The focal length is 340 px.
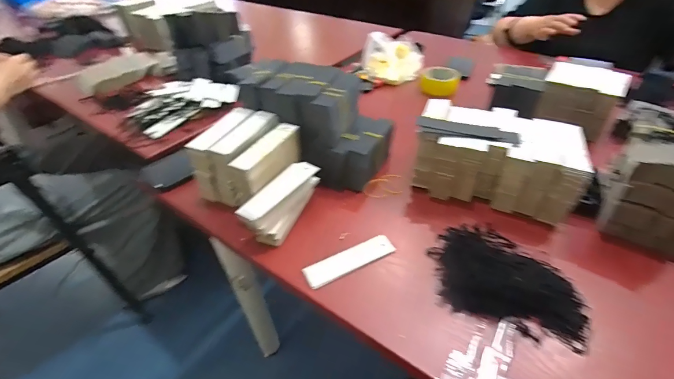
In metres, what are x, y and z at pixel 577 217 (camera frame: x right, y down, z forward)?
(0.405, 0.047, 0.548)

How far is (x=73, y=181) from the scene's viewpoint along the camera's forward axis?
91.6 centimetres

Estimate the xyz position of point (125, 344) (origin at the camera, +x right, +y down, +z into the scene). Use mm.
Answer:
(-719, 527, 1190)

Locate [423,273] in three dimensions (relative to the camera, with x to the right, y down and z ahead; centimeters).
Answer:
(11.9, 11.5, 45.7)

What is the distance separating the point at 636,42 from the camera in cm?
133.1

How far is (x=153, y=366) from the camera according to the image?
1177 mm

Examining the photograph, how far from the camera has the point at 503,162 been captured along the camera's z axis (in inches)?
19.59

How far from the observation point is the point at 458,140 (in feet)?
1.64

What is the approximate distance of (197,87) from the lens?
0.81 meters

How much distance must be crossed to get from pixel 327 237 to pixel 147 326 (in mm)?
1049

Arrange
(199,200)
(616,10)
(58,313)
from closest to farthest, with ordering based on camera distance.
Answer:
(199,200)
(616,10)
(58,313)

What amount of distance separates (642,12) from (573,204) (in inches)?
55.01

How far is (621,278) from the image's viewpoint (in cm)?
48.5

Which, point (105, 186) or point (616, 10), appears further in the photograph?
point (616, 10)

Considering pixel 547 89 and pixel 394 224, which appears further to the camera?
pixel 547 89

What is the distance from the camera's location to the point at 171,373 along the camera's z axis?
1181 millimetres

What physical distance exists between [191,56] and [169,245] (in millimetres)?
692

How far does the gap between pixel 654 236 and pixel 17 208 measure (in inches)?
50.61

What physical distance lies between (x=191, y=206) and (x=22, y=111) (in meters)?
1.77

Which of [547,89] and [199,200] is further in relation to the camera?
[547,89]

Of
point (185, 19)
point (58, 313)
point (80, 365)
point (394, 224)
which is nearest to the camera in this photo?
point (394, 224)

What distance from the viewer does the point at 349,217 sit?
21.02 inches

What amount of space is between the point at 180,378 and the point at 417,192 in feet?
3.61
